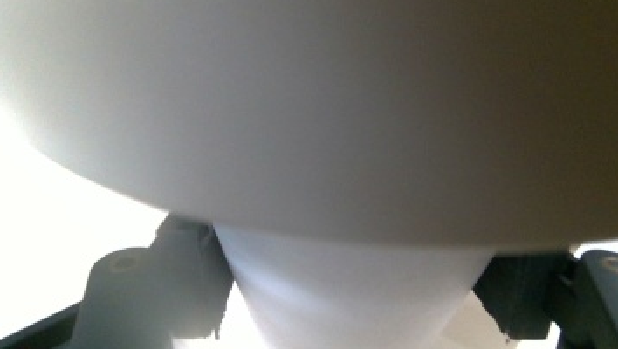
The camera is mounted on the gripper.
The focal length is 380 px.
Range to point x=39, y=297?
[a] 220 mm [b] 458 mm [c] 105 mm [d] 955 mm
a

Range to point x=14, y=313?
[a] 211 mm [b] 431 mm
a

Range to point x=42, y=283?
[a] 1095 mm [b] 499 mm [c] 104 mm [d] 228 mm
d

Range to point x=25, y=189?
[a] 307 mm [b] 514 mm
a

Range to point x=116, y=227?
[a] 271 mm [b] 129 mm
a

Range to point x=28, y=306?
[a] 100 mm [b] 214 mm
b

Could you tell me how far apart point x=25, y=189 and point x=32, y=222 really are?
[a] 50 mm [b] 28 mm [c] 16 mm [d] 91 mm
a

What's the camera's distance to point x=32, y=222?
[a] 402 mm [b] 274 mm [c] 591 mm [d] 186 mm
b

